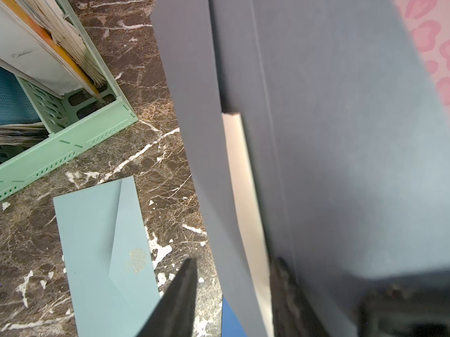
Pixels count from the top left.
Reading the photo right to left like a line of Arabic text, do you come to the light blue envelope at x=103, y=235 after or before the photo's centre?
After.
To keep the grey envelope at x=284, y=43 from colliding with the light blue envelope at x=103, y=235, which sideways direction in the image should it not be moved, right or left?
Left.
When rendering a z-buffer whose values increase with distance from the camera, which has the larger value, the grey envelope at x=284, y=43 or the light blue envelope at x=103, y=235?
The light blue envelope.
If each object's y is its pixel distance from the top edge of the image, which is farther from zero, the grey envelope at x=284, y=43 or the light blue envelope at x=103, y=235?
The light blue envelope.
